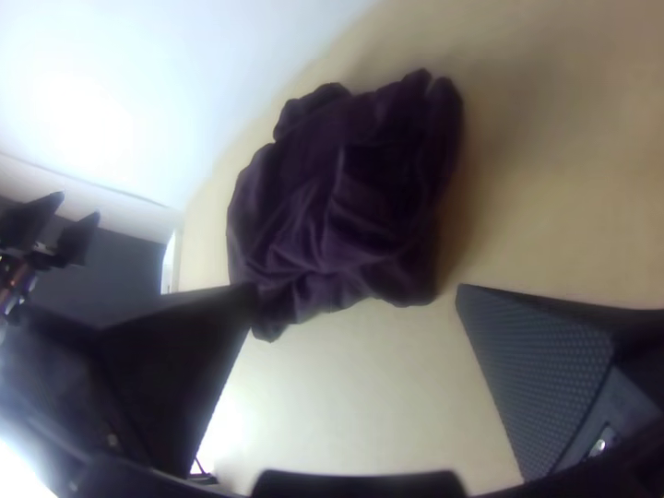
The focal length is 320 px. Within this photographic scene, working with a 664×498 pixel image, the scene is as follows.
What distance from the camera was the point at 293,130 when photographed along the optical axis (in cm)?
27.0

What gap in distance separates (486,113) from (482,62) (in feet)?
0.16

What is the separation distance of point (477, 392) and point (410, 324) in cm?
6.7

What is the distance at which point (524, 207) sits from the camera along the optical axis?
0.16 meters

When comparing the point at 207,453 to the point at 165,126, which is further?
the point at 165,126

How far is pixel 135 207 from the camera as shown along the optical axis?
115.5 cm

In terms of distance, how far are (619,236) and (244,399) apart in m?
0.43

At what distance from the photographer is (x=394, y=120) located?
19.9 cm

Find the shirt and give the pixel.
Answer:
(345, 194)

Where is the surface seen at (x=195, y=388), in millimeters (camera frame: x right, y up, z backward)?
(-37, -38, -73)

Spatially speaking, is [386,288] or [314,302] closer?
[386,288]

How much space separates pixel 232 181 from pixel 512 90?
1.591 ft

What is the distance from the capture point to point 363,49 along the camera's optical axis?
1.004 ft

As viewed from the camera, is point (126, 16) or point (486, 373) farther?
point (126, 16)

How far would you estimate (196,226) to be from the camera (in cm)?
70.0

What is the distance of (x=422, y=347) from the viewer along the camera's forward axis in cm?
19.8

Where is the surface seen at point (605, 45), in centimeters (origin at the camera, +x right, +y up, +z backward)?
(16.8, 12.1, -10.8)

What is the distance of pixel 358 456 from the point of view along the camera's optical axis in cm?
22.1
